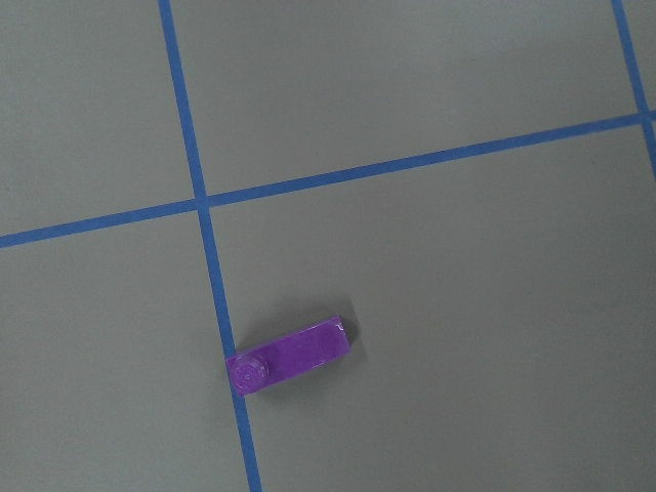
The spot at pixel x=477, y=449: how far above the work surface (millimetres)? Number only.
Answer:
0
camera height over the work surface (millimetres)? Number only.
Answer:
405
